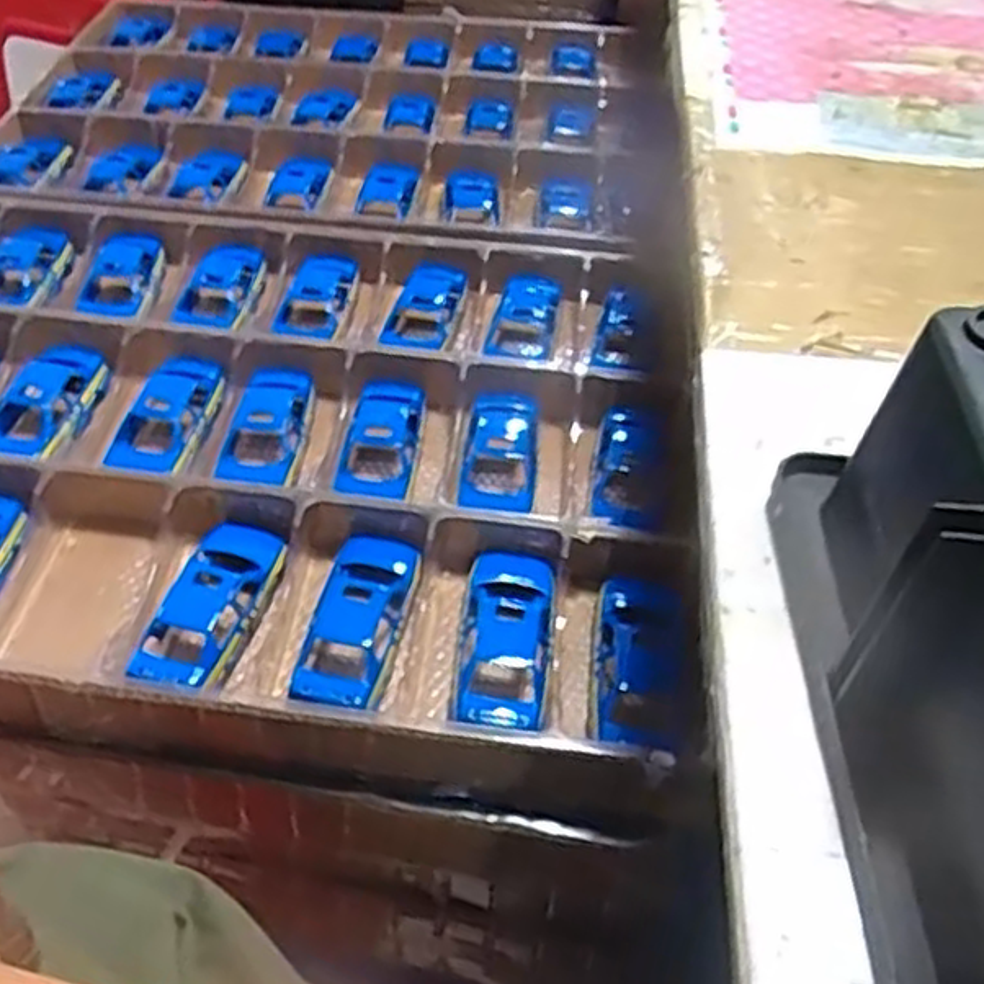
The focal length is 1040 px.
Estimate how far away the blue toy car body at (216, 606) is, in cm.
59.6
